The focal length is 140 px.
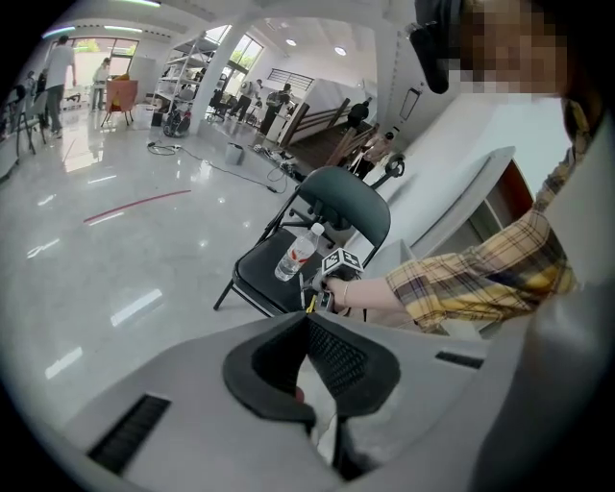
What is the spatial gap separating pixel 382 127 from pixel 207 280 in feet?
17.341

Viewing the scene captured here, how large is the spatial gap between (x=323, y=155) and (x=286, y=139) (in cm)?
103.1

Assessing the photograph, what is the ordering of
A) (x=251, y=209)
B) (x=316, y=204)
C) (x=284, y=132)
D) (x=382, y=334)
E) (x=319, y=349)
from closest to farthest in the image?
1. (x=382, y=334)
2. (x=319, y=349)
3. (x=316, y=204)
4. (x=251, y=209)
5. (x=284, y=132)

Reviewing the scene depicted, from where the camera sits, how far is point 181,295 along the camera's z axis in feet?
1.809

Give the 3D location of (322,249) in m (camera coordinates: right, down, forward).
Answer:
(0.163, 0.057, 1.488)

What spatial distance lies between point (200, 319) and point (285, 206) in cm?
64.8

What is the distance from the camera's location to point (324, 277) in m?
0.354

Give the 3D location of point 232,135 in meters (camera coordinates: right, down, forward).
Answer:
(-1.235, -1.792, 1.919)

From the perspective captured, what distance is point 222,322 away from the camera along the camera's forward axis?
583 mm

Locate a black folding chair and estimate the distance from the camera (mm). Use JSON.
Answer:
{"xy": [258, 273], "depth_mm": 431}

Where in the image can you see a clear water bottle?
[296, 254]

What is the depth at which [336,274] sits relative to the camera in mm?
350

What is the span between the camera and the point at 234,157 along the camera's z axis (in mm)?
1761

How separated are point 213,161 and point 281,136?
236.5 centimetres

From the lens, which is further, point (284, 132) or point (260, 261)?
point (284, 132)

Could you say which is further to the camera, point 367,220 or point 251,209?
point 251,209

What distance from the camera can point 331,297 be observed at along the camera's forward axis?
0.322m

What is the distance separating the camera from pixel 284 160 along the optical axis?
1.926 metres

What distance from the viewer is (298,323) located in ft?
0.311
